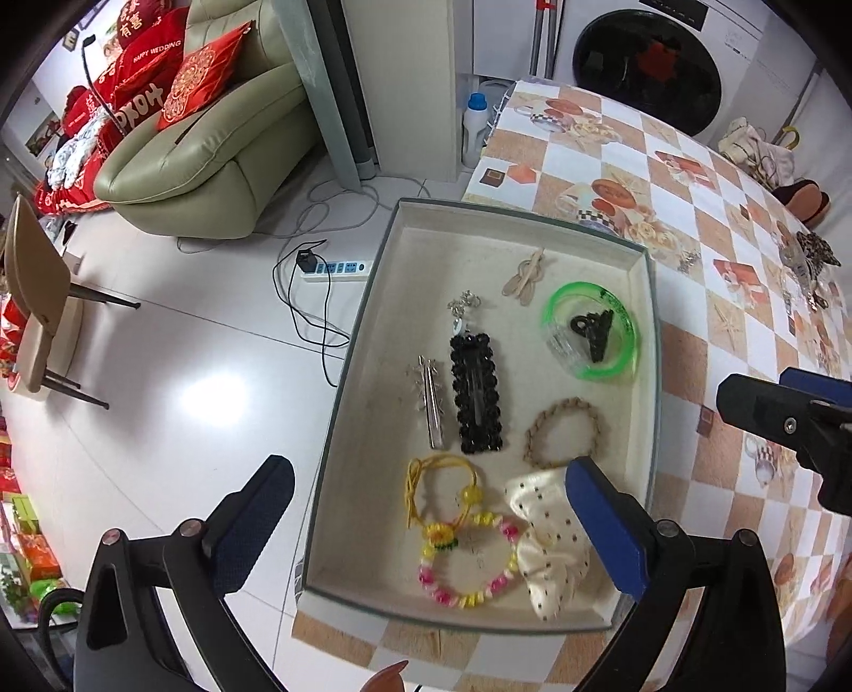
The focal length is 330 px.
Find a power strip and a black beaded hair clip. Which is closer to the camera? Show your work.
Power strip: at (336, 268), depth ≈ 88.7 cm
Black beaded hair clip: at (475, 394), depth ≈ 21.3 cm
Compare the depths: 21.3 < 88.7
Closer to the camera: black beaded hair clip
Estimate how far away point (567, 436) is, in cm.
20.8
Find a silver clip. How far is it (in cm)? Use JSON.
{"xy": [431, 400], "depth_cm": 21.8}
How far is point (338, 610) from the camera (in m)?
0.180
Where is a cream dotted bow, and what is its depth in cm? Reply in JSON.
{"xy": [537, 554], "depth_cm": 14.5}
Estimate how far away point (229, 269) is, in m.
0.945
